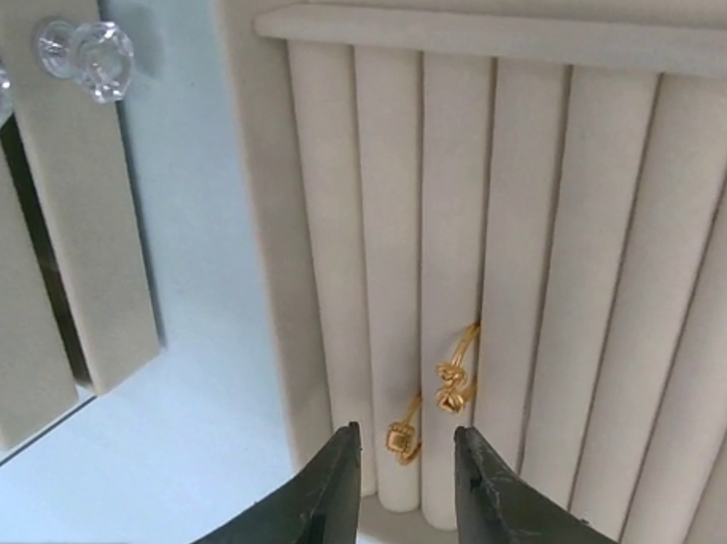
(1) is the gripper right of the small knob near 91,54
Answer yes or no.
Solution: yes
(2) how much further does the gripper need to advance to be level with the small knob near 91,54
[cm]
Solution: 7.1 cm from the fingertips.
